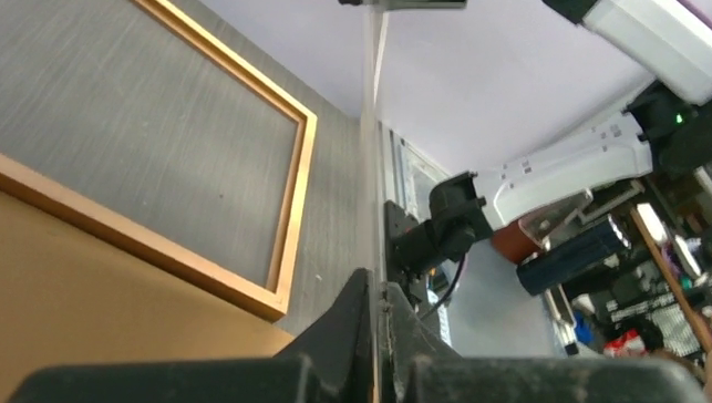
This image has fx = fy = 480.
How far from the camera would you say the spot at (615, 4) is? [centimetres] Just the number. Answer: 39.2
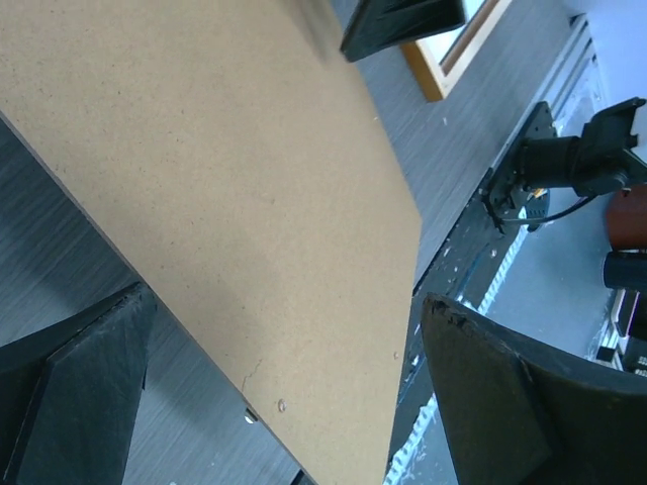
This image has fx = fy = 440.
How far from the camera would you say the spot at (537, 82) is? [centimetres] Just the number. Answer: 62.1
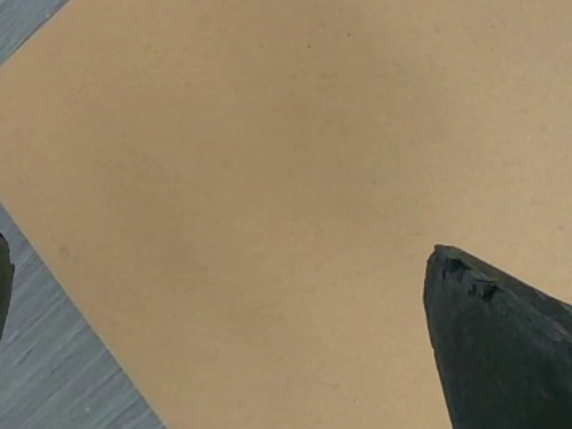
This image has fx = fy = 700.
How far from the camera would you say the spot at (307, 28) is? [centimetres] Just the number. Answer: 33.7
